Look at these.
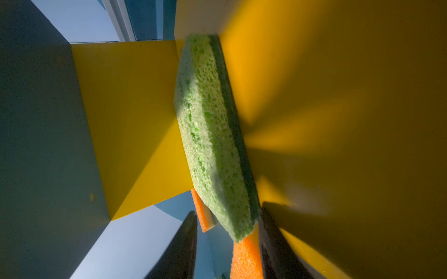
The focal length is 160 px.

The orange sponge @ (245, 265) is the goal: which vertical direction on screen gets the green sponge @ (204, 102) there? down
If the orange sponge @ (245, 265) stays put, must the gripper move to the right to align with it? Yes
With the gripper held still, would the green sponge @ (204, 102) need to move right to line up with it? Yes
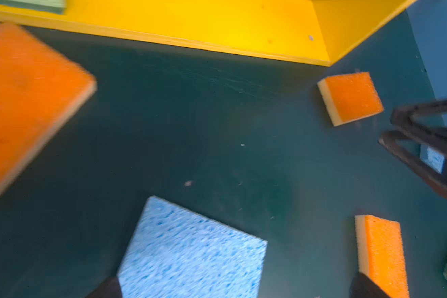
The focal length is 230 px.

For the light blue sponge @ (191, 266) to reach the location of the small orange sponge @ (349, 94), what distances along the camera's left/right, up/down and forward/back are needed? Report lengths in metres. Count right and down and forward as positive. [0.211, -0.170, 0.155]
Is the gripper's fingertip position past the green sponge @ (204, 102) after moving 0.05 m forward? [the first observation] Yes
